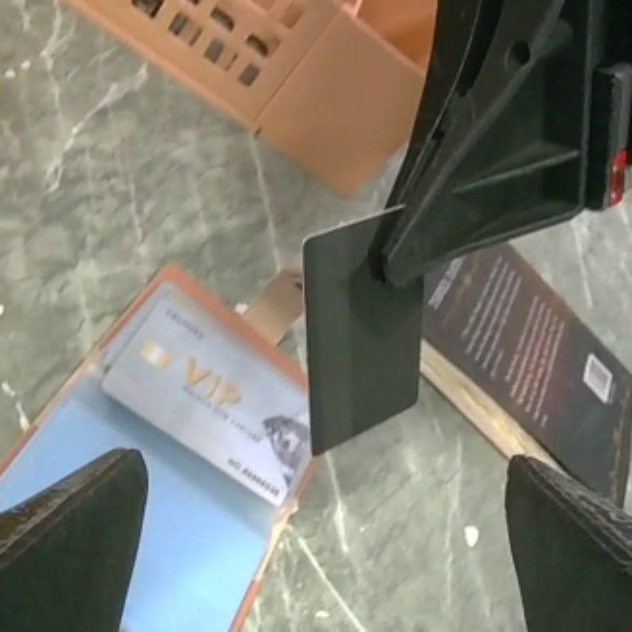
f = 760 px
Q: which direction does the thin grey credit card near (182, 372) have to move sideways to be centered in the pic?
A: Right
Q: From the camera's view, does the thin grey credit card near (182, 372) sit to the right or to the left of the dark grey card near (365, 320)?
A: Left
